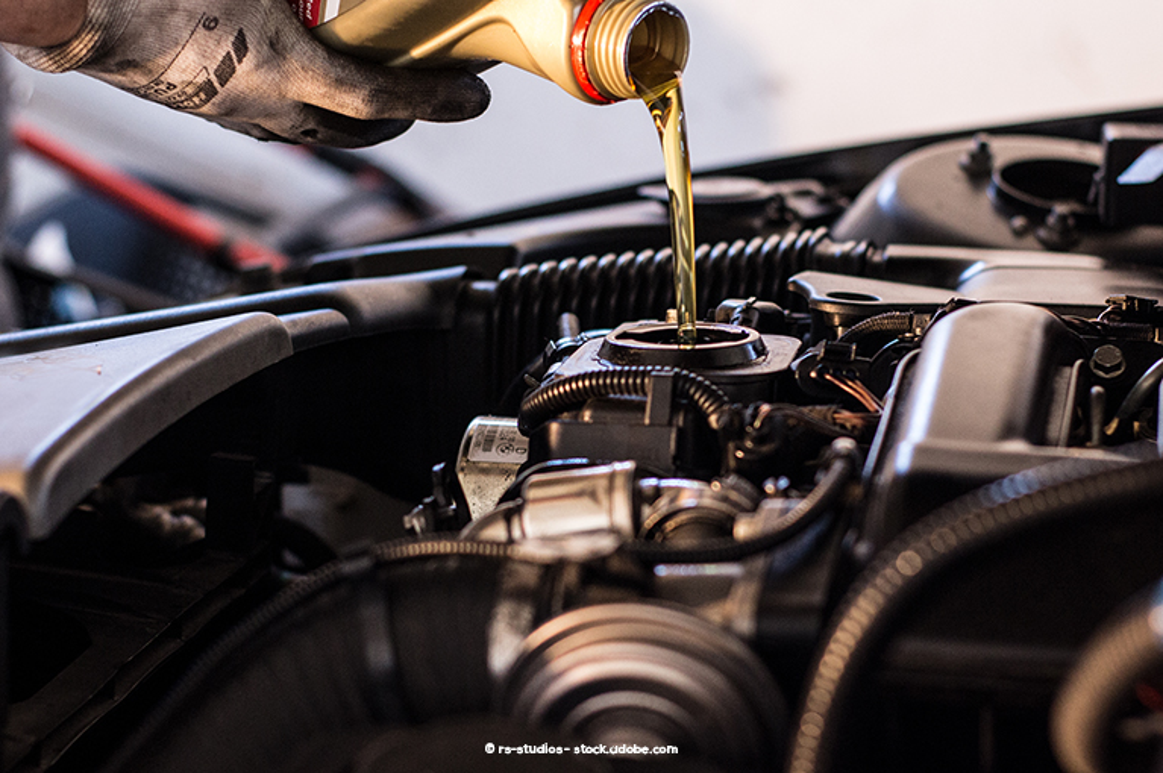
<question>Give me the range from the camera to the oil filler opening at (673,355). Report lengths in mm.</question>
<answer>The camera is 666 millimetres from the oil filler opening at (673,355).</answer>
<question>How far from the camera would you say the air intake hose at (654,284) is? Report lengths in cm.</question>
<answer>It's about 86.2 centimetres away.</answer>
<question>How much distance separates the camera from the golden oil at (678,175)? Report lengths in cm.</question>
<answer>72.6 centimetres from the camera.</answer>
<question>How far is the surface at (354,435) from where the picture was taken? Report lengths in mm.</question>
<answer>The surface at (354,435) sits about 817 millimetres away.</answer>
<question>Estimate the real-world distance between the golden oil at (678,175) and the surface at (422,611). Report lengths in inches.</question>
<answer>Roughly 10.9 inches in a straight line.</answer>
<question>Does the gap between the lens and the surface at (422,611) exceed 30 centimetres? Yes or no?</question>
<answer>Yes</answer>
